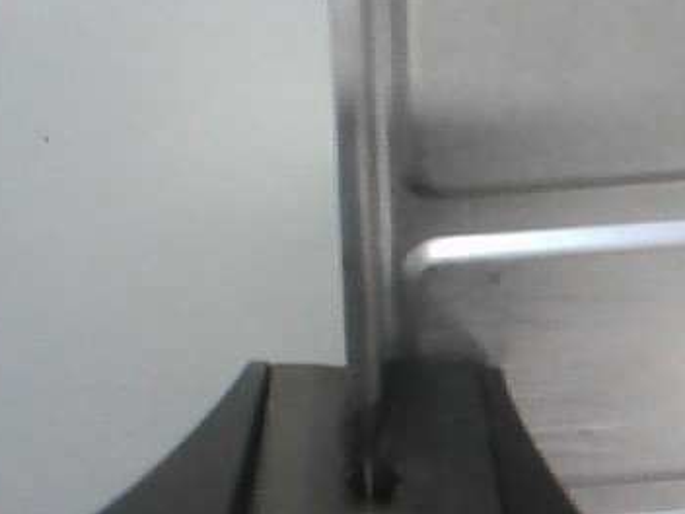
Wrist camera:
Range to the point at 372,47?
The point at 372,47 is at a depth of 106 mm.
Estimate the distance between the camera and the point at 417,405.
From the look of it, the point at 417,405 is 107 mm from the camera.
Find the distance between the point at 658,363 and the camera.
Measured from the camera, the point at 658,363 is 127 mm away.
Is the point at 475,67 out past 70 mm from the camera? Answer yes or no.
yes
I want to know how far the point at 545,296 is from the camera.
In camera coordinates, the point at 545,296 has a depth of 122 mm.
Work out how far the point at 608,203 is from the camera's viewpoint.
The depth at the point at 608,203 is 121 mm.
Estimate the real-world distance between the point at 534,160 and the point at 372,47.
The distance of the point at 534,160 from the point at 372,47 is about 26 mm.
